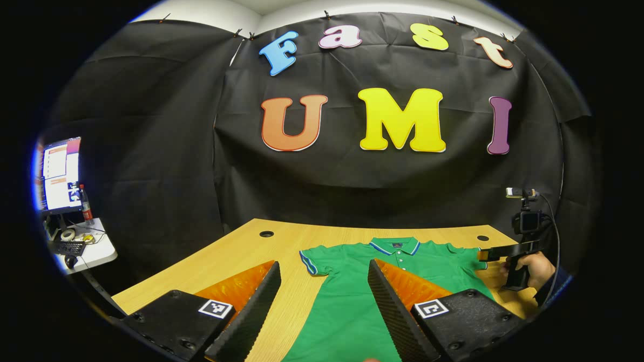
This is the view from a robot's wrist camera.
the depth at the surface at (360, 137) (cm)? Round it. 63 centimetres.
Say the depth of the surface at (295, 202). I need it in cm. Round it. 73 centimetres.
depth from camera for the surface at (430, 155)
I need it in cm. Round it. 57 centimetres.
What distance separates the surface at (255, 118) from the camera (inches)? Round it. 28 inches.
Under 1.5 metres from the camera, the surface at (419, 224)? Yes.
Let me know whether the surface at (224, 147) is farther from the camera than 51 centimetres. Yes.
